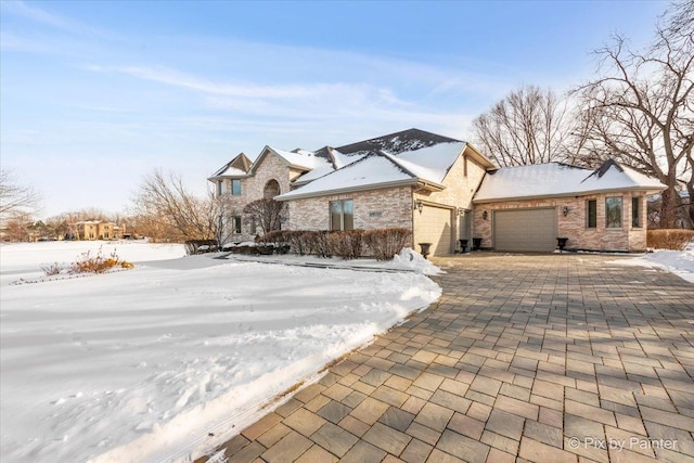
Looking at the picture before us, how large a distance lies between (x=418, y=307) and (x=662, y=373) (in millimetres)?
2610

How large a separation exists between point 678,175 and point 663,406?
28.1 meters

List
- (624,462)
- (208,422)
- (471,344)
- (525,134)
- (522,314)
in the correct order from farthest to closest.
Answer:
(525,134) → (522,314) → (471,344) → (208,422) → (624,462)

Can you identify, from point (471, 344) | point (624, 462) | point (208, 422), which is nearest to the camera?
point (624, 462)

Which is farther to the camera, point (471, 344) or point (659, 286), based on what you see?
point (659, 286)

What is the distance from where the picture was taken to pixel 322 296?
506 centimetres

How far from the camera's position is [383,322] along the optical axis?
377 cm

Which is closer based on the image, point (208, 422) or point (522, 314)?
point (208, 422)

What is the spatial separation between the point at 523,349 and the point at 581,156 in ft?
85.1

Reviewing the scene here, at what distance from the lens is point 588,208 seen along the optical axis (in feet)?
41.7

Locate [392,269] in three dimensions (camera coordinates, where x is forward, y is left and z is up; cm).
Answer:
(830, -132, -111)

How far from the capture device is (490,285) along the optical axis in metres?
6.04

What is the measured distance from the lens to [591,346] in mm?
2998

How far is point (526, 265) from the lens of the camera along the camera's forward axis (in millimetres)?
8953

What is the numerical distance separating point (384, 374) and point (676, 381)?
233 centimetres

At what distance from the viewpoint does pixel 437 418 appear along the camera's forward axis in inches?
74.9

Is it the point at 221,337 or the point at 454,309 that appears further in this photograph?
the point at 454,309

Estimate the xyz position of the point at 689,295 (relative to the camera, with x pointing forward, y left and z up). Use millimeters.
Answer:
(4938, -5963, -1115)

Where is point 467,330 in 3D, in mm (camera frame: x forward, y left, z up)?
(3533, -1508, -1231)

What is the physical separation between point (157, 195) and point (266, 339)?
1814cm

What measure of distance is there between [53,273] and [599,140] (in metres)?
31.3

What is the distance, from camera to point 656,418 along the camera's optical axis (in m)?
1.85

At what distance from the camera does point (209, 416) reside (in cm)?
193
